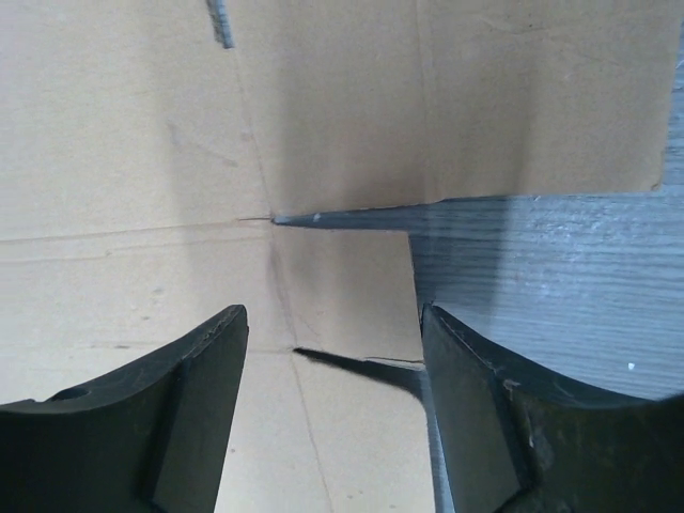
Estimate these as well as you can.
From the viewpoint of this photo, the point at (221, 323) is 4.9 inches away.
The distance between the lens and the point at (252, 127) is 5.9 inches.
The range from the camera to the point at (492, 407) is 3.2 inches.
The estimated depth of the point at (94, 220) from the camera is 7.3 inches.
Along the camera's viewing axis, the point at (329, 311) is 6.4 inches out.
